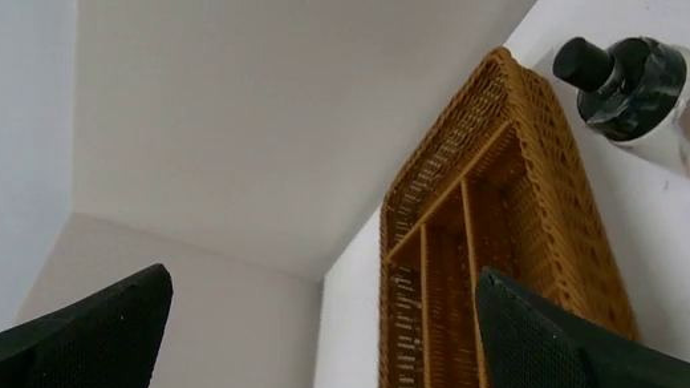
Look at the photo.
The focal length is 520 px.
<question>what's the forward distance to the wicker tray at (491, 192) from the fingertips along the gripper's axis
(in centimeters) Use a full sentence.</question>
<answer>The along-axis distance from the fingertips to the wicker tray at (491, 192) works out to 28 centimeters.</answer>
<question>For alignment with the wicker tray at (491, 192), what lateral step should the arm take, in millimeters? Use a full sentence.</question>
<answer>The side offset from the fingertips to the wicker tray at (491, 192) works out to 160 millimeters to the right.</answer>
